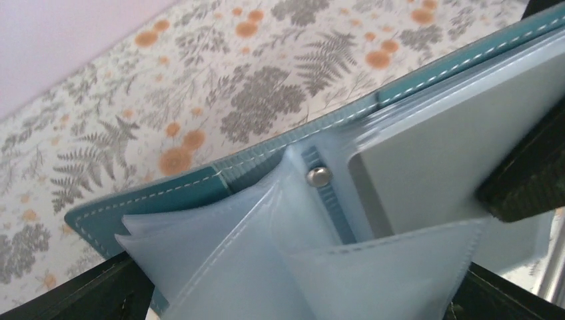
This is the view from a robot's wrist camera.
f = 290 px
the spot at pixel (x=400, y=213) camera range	3.0 in
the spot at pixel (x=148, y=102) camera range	17.7 in
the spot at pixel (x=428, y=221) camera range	3.1 in
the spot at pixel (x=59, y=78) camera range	18.6 in
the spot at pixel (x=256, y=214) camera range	2.8 in
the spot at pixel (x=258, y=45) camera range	19.8 in
